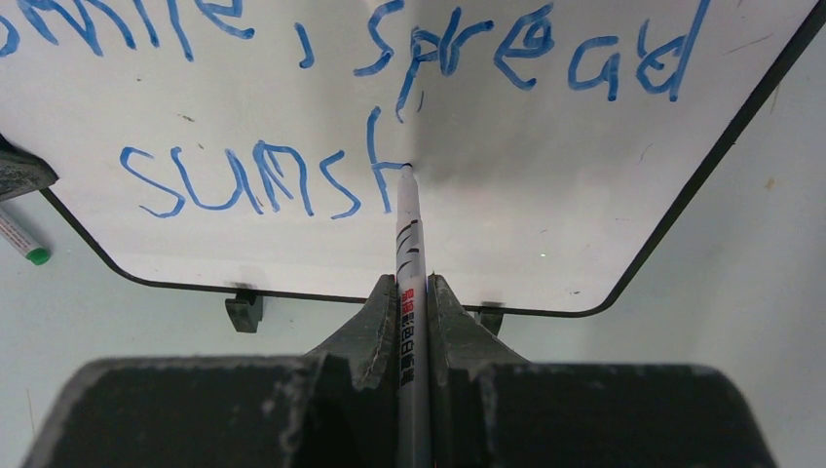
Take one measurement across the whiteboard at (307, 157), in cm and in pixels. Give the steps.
Real size ≈ 28.7 cm
Edges: (41, 157), (718, 157)
Size in the image = 718 − 41 = 677 px
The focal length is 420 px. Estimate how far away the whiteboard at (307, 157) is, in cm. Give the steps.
Distance = focal length × real size ÷ size in the image = 420 × 28.7 ÷ 677 = 17.8 cm
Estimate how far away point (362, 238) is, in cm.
21.7
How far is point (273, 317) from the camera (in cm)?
28.3
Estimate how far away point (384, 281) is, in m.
0.13
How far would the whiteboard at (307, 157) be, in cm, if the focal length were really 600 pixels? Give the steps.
Distance = focal length × real size ÷ size in the image = 600 × 28.7 ÷ 677 = 25.4 cm
